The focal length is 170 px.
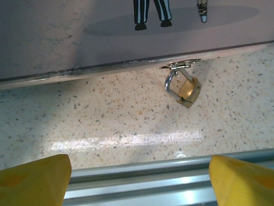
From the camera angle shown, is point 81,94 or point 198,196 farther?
point 198,196

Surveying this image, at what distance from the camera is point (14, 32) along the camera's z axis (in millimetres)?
82

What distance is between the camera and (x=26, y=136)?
168 mm

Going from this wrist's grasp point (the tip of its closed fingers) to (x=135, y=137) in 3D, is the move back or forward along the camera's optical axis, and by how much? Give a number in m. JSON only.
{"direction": "forward", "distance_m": 0.094}

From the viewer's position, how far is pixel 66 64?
0.088 meters

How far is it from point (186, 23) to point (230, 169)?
79 mm

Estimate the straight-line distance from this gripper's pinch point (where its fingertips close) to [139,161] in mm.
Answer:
105

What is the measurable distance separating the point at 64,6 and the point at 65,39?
0.64 inches

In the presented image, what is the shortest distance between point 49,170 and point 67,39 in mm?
65

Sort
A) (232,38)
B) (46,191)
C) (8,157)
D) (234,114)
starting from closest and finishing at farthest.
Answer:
(46,191) → (232,38) → (8,157) → (234,114)

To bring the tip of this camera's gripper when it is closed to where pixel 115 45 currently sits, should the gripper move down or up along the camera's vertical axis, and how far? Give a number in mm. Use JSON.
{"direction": "up", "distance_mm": 65}

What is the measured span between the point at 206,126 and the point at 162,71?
0.086 m

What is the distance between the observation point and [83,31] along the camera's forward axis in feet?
0.286

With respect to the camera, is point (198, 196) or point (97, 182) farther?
point (198, 196)

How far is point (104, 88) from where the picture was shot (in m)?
0.175

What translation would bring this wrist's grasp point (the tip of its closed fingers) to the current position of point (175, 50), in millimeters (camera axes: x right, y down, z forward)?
(21, -64, 3)

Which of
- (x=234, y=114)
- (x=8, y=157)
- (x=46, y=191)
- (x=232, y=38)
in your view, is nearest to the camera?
(x=46, y=191)

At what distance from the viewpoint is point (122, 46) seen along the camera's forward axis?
0.092 meters

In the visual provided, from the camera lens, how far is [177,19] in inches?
3.71

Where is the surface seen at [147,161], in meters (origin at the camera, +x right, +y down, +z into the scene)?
(0.012, 0.068, 0.194)

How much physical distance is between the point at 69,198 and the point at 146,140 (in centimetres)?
10.7

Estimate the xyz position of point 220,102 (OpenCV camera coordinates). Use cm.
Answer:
(10.0, 0.0, 19.9)

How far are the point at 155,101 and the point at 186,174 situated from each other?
0.100 meters

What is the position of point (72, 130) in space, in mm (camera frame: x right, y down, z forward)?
(-68, 29, 175)

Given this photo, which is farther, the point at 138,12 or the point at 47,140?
the point at 47,140

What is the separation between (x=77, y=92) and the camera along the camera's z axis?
171mm

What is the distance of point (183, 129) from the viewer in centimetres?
19.6
